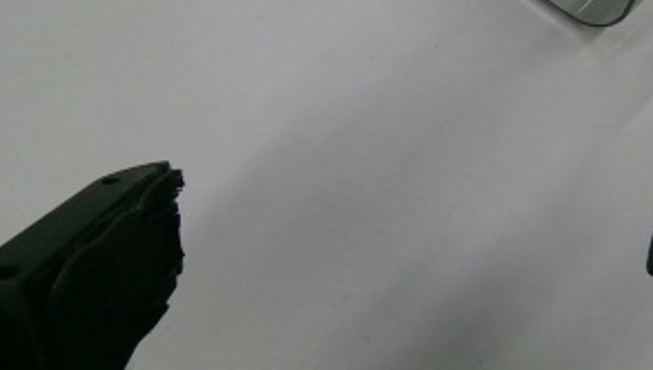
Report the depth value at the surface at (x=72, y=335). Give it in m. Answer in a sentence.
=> From the viewpoint of this photo, the surface at (x=72, y=335) is 0.067 metres away.
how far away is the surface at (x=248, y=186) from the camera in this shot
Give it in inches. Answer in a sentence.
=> The distance between the lens and the surface at (x=248, y=186) is 6.4 inches.
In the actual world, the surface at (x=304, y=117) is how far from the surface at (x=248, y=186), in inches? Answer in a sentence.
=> The direct distance between the surface at (x=304, y=117) and the surface at (x=248, y=186) works out to 1.2 inches.
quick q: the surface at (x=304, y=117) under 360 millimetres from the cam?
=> yes
